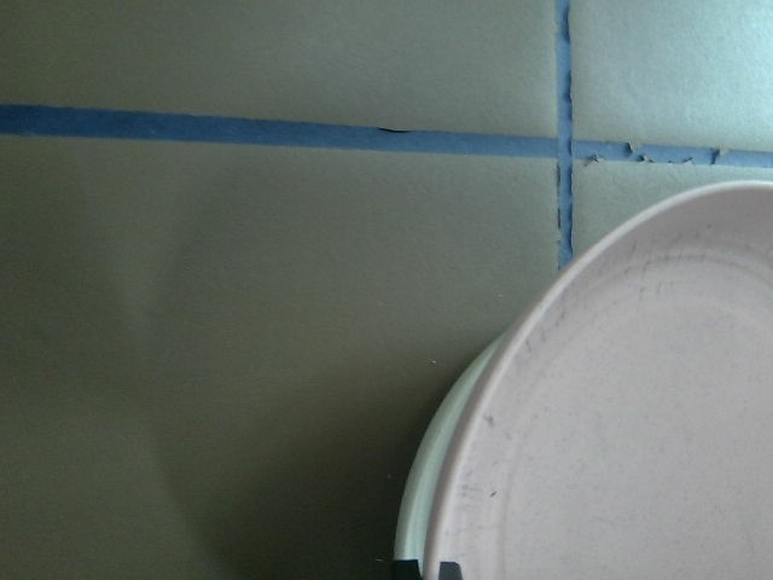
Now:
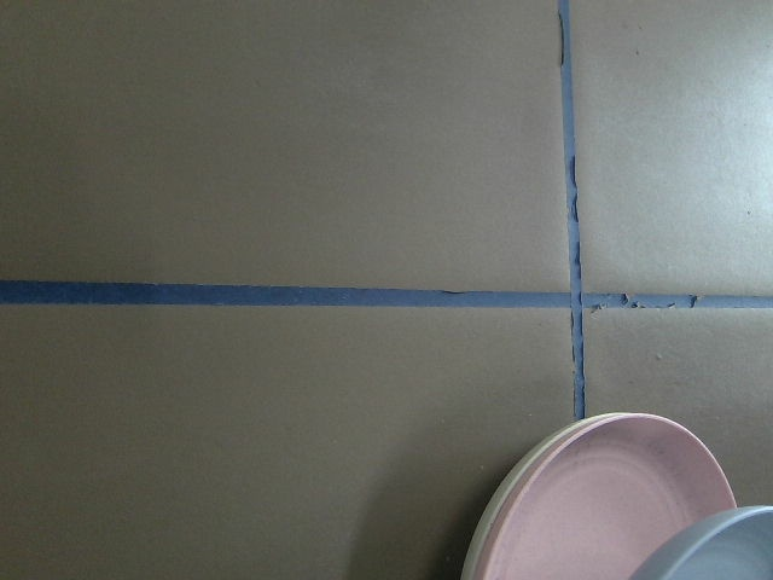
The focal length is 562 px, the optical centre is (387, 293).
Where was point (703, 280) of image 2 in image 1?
[728, 130]
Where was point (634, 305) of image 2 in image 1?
[640, 158]
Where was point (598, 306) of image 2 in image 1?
[593, 157]
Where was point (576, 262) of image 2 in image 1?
[566, 98]
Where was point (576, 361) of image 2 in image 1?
[562, 229]
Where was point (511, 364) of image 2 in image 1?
[475, 230]
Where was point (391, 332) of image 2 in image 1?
[304, 182]
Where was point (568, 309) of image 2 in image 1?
[553, 160]
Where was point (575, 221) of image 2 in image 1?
[566, 43]
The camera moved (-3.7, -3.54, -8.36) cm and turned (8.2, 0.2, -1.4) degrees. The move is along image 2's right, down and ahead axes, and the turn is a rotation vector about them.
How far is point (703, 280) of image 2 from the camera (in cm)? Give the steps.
In image 1: (728, 130)
Lens distortion: small
With the camera's turn undone = (728, 130) rotated by (-8.2, -0.2, 1.4) degrees = (718, 222)
Disparity in y = 222 - 280 = -58 px
Pixels from centre = 222 - 293 = -71 px
Depth = (focal length · move down - pixels from centre · move ahead) / disparity = (562 · (-3.54) - (-71) · (-8.36)) / (-58) = (-1989.48 - 593.56) / (-58) = -2583.04 / (-58) = 44.5 cm
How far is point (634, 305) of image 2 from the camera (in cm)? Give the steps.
In image 1: (640, 158)
Lens distortion: small
With the camera's turn undone = (640, 158) rotated by (-8.2, -0.2, 1.4) degrees = (634, 247)
Disparity in y = 247 - 305 = -58 px
Pixels from centre = 247 - 293 = -46 px
Depth = (focal length · move down - pixels from centre · move ahead) / disparity = (562 · (-3.54) - (-46) · (-8.36)) / (-58) = (-1989.48 - 384.56) / (-58) = -2374.04 / (-58) = 40.9 cm
